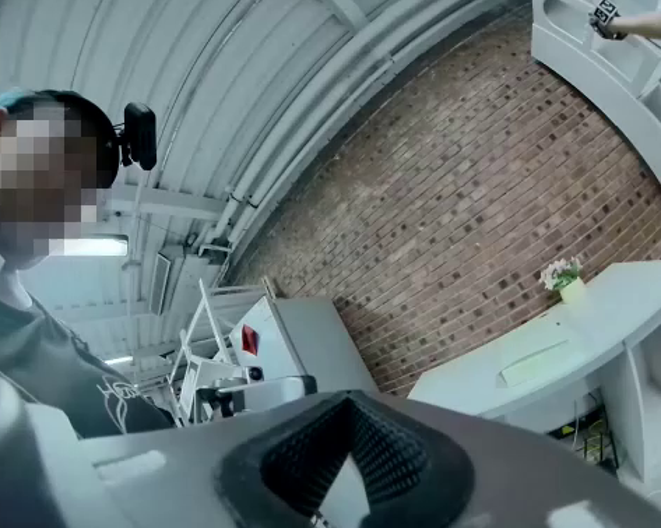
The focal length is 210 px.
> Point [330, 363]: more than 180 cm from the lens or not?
nope
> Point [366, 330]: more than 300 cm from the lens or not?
nope
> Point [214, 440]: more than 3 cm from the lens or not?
yep
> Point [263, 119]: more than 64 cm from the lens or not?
yep
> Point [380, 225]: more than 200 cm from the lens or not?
nope
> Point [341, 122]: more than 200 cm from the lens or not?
nope
